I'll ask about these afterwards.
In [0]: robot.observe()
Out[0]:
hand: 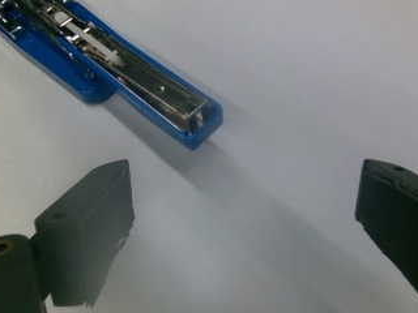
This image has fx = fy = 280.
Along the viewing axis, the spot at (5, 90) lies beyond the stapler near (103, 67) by 3.8 centimeters.
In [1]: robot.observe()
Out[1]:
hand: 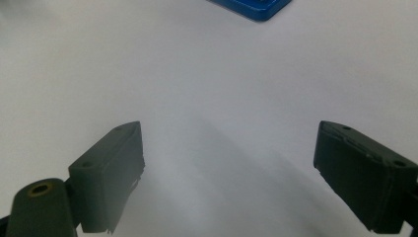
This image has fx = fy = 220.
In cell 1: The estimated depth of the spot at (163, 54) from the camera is 18.9 centimeters.
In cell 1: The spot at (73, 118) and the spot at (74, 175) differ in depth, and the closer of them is the spot at (74, 175).
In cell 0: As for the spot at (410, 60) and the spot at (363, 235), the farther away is the spot at (410, 60).
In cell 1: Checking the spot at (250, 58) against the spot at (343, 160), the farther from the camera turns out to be the spot at (250, 58).
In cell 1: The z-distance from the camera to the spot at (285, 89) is 15.2 centimeters.
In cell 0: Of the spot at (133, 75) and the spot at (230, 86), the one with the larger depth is the spot at (230, 86).
